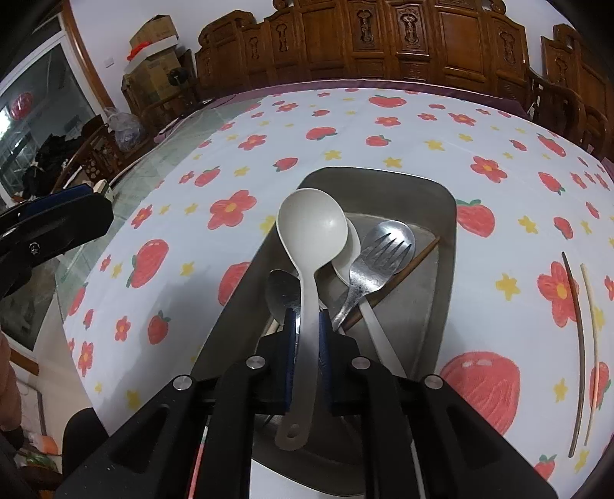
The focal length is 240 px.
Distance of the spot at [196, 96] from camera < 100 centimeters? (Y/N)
N
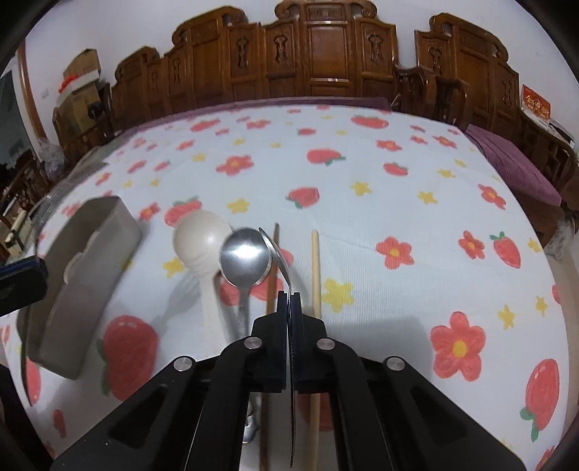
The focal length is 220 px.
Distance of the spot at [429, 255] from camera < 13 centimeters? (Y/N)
N
